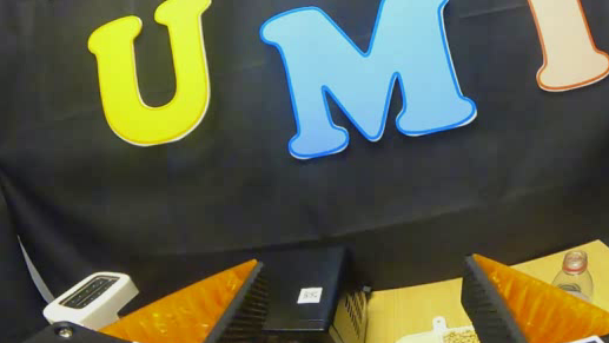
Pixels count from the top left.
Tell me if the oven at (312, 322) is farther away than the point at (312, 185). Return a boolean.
false
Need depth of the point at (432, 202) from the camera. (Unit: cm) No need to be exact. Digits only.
64
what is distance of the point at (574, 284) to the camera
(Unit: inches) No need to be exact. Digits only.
13
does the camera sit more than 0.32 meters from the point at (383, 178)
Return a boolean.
true
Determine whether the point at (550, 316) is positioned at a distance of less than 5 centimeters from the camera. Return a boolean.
false
